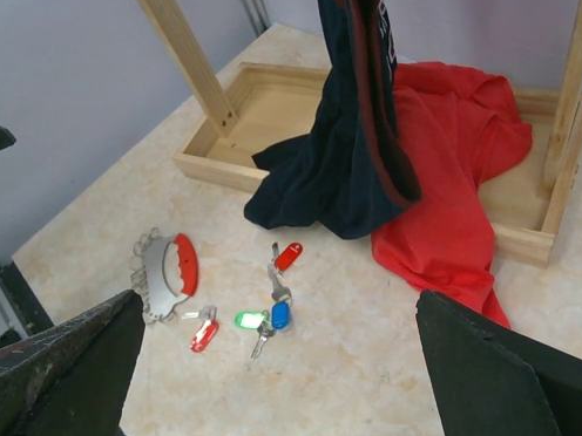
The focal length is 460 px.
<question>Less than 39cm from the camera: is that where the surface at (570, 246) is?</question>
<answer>no</answer>
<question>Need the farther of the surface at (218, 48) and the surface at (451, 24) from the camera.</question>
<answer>the surface at (218, 48)</answer>
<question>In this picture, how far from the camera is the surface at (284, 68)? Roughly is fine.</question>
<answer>83cm</answer>
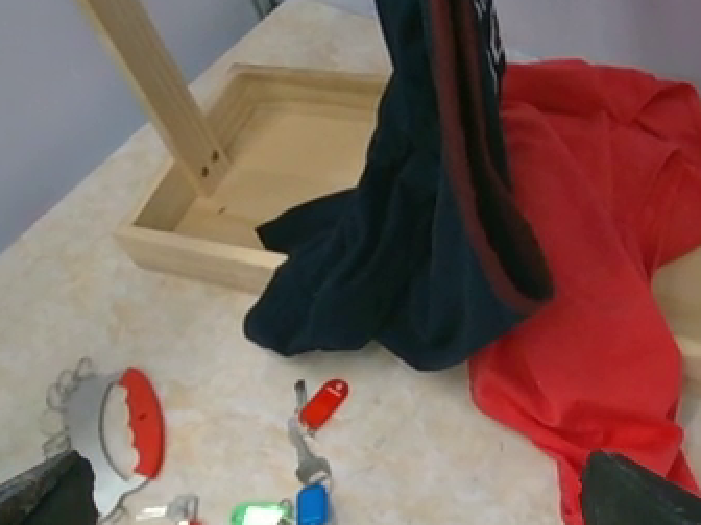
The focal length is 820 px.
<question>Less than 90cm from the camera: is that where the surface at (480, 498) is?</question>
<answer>yes</answer>
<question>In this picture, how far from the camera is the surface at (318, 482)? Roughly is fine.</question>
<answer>60cm</answer>
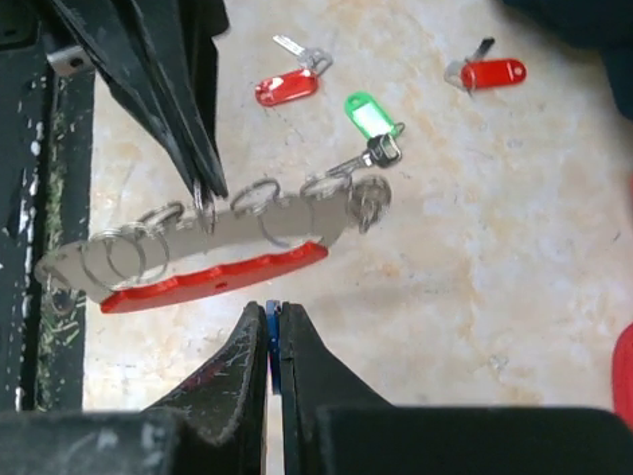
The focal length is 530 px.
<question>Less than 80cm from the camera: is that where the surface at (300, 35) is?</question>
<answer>yes</answer>
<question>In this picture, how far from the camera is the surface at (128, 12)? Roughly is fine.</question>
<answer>17cm</answer>
